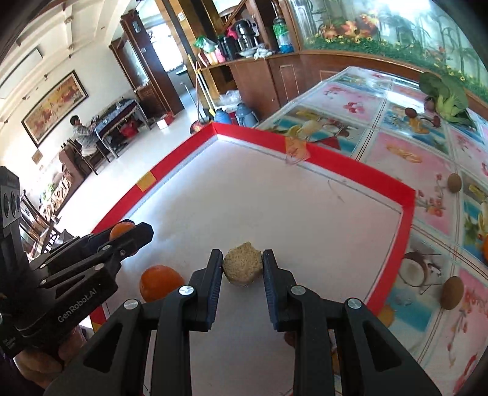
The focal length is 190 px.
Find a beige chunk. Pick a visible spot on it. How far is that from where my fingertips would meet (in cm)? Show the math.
Where the fingertips would meet: at (243, 257), depth ≈ 12.9 cm
Beige chunk: at (243, 261), depth ≈ 11.0 cm
Forward = object depth - fingertip depth = 11.0 - 12.9 = -1.9 cm
Right of the fingertips ≈ 0.0 cm
Down from the fingertips ≈ -0.3 cm
Straight-line distance = sqrt(forward^2 + right^2 + down^2) = sqrt((-1.9)^2 + 0.0^2 + (-0.3)^2) = 1.9 cm
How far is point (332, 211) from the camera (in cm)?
14.1
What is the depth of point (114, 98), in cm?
305.2
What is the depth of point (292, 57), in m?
0.976
